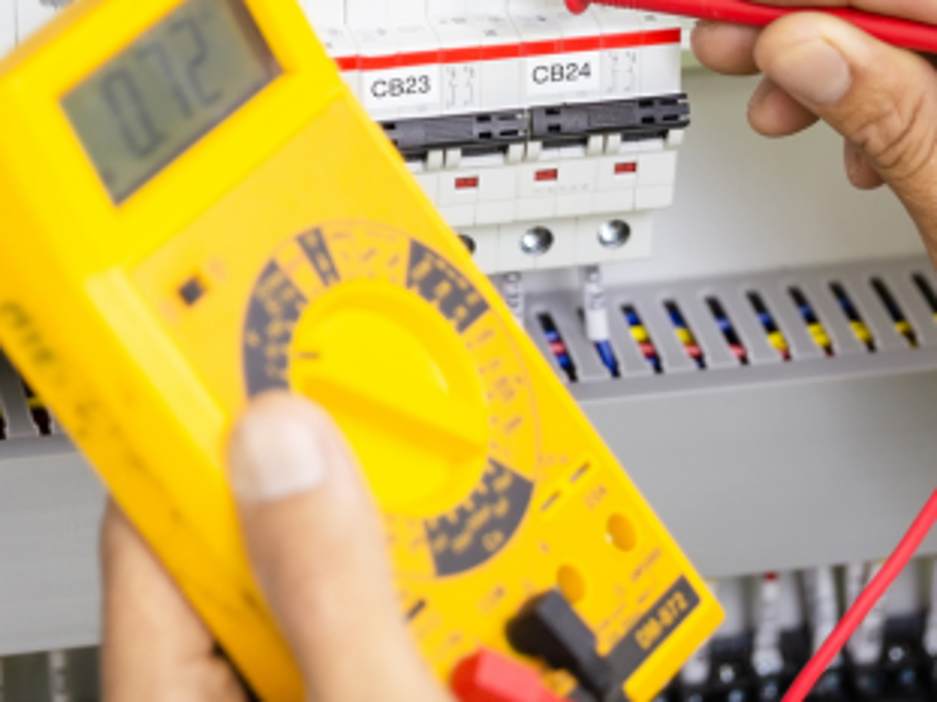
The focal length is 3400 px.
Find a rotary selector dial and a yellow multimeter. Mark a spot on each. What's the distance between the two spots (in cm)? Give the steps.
Rotary selector dial: at (405, 384), depth ≈ 53.2 cm
Yellow multimeter: at (278, 278), depth ≈ 51.9 cm
Gap in the image plane ≈ 2.6 cm
Depth gap = 53.2 − 51.9 = 1.3 cm
Distance = √(gap in the image plane² + depth gap²) = √(2.6² + 1.3²) = 2.9 cm
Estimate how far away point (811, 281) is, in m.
0.726
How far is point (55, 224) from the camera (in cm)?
49.4
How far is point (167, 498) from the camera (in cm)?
50.1
